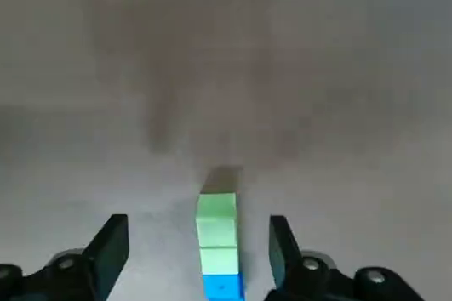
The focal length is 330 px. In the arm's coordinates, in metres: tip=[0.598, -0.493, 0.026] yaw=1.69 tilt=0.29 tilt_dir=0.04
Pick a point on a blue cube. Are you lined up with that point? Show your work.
Blue cube: pixel (223, 289)
Where the gripper would land: (200, 221)
Gap right in the picture: about 0.011 m
Gap up in the picture: about -0.047 m
Picture right, in the arm's axes = (cos(yaw), sin(yaw)) = (cos(1.69), sin(1.69)) = (-0.119, 0.993)
Picture up, in the arm's axes = (-sin(yaw), cos(yaw)) = (-0.993, -0.119)
Move = gap right * picture right + gap up * picture up = 0.011 * (-0.119, 0.993) + (-0.047) * (-0.993, -0.119) = (0.045, 0.017) m
New position = tip + move = (0.598, -0.493) + (0.045, 0.017) = (0.643, -0.476) m
Distance to move = sqrt(0.045^2 + 0.017^2) = 0.048 m
Lined up (within 0.02 m)? 0.048 >= 0.02, so no
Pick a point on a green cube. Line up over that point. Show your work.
Green cube: pixel (218, 227)
Where the gripper would land: (200, 221)
Gap right in the picture: about 0.009 m
Gap up in the picture: about -0.003 m
Picture right, in the arm's axes = (cos(yaw), sin(yaw)) = (cos(1.69), sin(1.69)) = (-0.119, 0.993)
Picture up, in the arm's axes = (-sin(yaw), cos(yaw)) = (-0.993, -0.119)
Move = gap right * picture right + gap up * picture up = 0.009 * (-0.119, 0.993) + (-0.003) * (-0.993, -0.119) = (0.002, 0.009) m
New position = tip + move = (0.598, -0.493) + (0.002, 0.009) = (0.600, -0.484) m
Distance to move = sqrt(0.002^2 + 0.009^2) = 0.009 m
Lined up before moving (within 0.02 m)? 0.009 < 0.02, so yes
